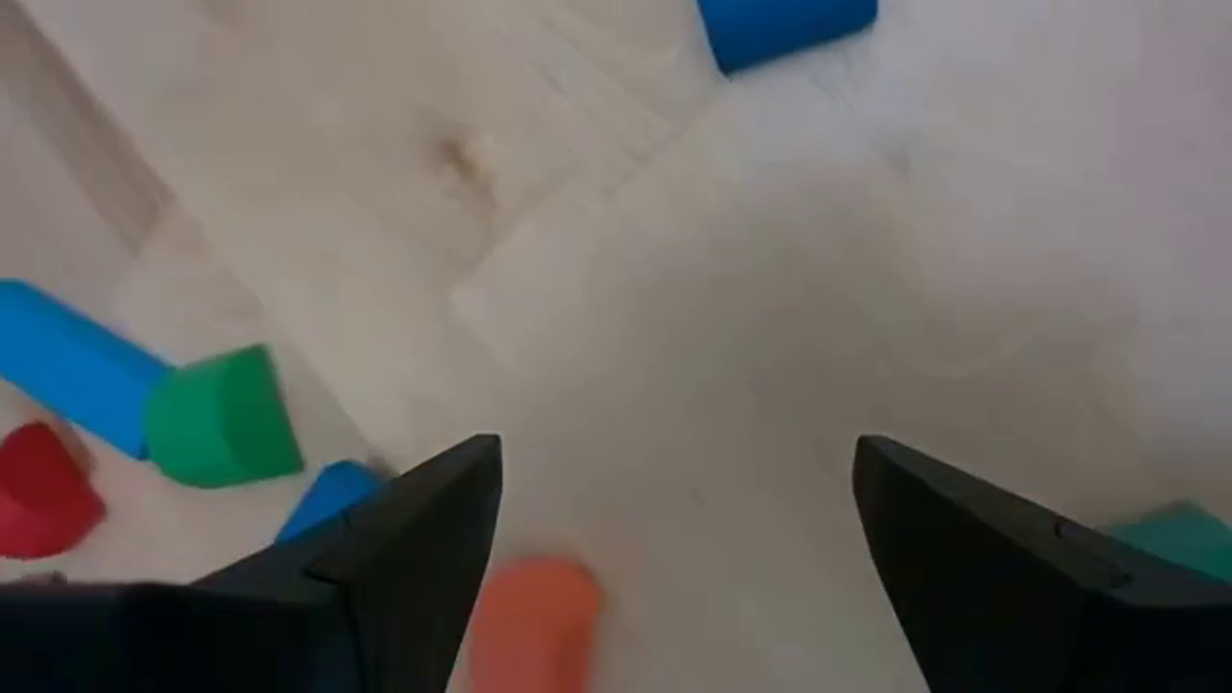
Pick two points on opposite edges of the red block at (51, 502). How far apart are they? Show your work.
True span ~ 4.0 cm
Edge pixels: (51, 432), (51, 555)
Span in the image = 555 - 432 = 123 px
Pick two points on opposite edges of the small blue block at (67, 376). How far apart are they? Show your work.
True span ~ 2.7 cm
Edge pixels: (49, 409), (97, 325)
Span in the image = sqrt((97 - 49)**2 + (409 - 325)**2) = 97 px
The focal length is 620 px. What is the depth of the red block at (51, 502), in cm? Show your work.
Distance = focal length * true span / span in the image = 620 * 4.0 / 123 = 20.2 cm
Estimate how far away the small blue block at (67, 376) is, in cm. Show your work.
Distance = focal length * true span / span in the image = 620 * 2.7 / 97 = 17.3 cm
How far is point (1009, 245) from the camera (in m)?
0.112
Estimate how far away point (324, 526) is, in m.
0.071
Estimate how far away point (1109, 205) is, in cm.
10.7
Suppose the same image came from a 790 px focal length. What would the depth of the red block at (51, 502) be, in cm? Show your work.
Distance = focal length * true span / span in the image = 790 * 4.0 / 123 = 25.7 cm
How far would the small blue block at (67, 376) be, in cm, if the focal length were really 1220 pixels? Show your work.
Distance = focal length * true span / span in the image = 1220 * 2.7 / 97 = 34.0 cm
